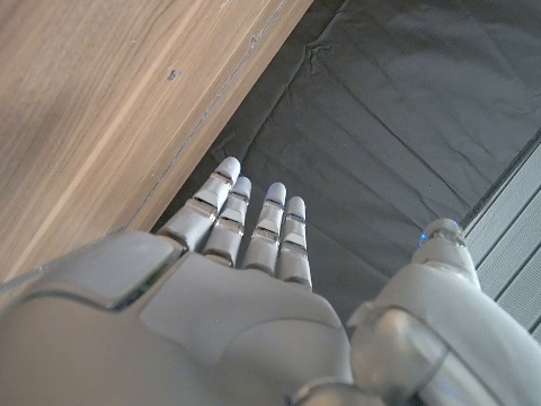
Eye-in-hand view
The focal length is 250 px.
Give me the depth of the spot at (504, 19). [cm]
78.2 centimeters.
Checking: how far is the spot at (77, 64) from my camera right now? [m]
0.185 meters.
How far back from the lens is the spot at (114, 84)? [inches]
9.2 inches.
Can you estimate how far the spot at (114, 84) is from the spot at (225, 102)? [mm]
394 millimeters.
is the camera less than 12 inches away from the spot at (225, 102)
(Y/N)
N.
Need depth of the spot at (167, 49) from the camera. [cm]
27.6 centimeters.
